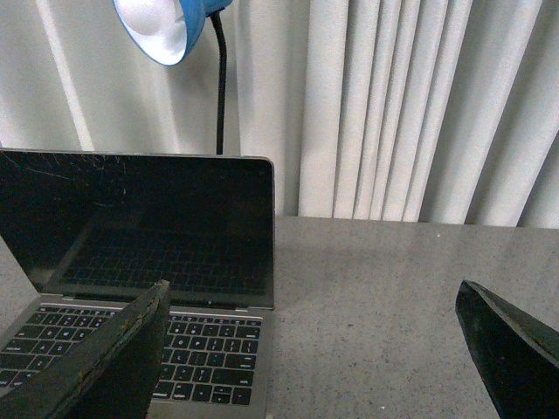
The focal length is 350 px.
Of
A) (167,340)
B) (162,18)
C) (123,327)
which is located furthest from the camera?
(167,340)

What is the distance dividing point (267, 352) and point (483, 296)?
1.054 feet

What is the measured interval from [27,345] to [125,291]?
0.363 ft

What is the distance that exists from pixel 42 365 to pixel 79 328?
0.051 metres

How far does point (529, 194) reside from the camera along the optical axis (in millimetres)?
597

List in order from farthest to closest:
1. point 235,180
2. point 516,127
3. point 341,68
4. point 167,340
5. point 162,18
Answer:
point 516,127 → point 341,68 → point 167,340 → point 162,18 → point 235,180

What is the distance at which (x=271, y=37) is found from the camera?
475 millimetres

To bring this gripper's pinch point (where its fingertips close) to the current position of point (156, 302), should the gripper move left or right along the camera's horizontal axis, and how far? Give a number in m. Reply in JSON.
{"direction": "left", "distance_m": 0.039}

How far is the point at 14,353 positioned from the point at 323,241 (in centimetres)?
42.0

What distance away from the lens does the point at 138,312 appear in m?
0.082

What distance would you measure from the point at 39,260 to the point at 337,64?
44.6cm

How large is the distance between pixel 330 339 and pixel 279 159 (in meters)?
0.307

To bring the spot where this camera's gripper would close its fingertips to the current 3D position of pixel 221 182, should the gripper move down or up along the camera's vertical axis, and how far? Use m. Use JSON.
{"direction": "up", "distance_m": 0.050}

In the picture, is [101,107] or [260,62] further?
[101,107]

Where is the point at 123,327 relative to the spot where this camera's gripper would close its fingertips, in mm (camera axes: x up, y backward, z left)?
(-3, 24, 42)

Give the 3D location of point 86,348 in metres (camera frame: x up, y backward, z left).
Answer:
(-0.027, -0.070, 0.039)

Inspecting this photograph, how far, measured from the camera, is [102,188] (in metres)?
0.323

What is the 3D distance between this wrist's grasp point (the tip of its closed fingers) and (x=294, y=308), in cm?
35.4

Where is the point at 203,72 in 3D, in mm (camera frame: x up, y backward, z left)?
(215, -527, 116)

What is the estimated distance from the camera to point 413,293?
0.466 metres

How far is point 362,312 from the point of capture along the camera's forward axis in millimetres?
436

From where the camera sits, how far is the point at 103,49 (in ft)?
1.697

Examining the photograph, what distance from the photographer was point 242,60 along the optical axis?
19.55 inches

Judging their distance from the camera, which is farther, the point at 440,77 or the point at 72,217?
the point at 440,77

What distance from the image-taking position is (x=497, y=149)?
1.885 ft

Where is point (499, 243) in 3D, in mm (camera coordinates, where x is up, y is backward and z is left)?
(-49, -570, -362)

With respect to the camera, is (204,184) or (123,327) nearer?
(123,327)
